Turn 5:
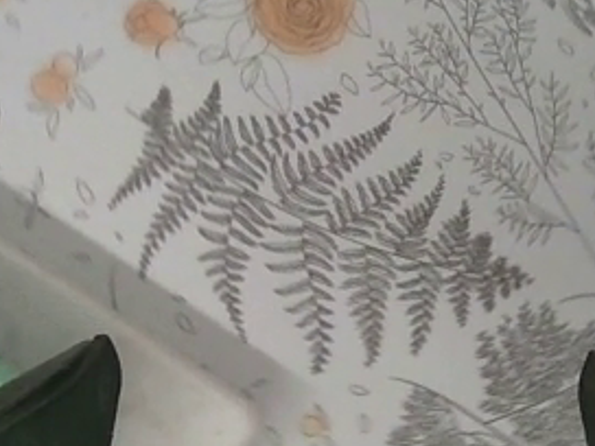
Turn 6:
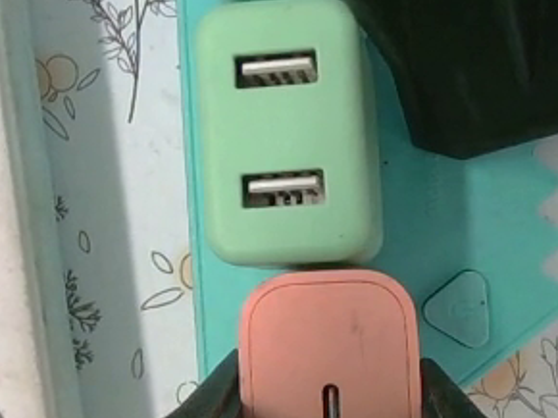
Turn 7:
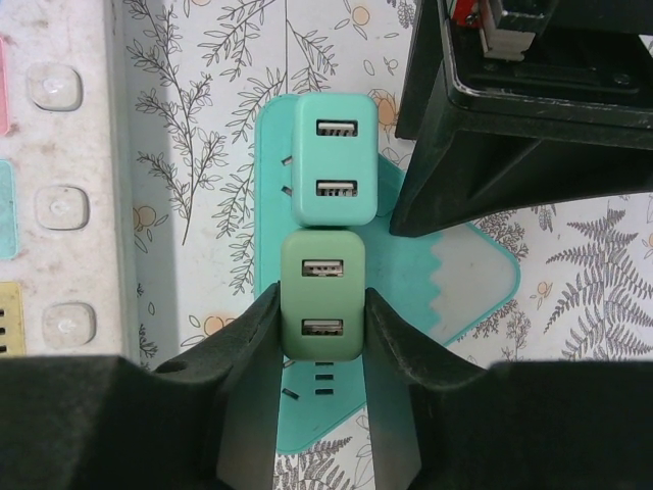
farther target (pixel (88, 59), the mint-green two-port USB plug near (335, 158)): pixel (88, 59)
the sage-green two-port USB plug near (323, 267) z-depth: 0.122 m
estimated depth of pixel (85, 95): 0.142 m
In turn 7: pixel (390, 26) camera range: 0.208 m
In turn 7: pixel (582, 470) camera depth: 0.029 m
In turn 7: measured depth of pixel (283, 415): 0.167 m
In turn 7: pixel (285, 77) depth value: 0.193 m
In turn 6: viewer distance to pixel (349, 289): 0.113 m
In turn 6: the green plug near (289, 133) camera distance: 0.111 m
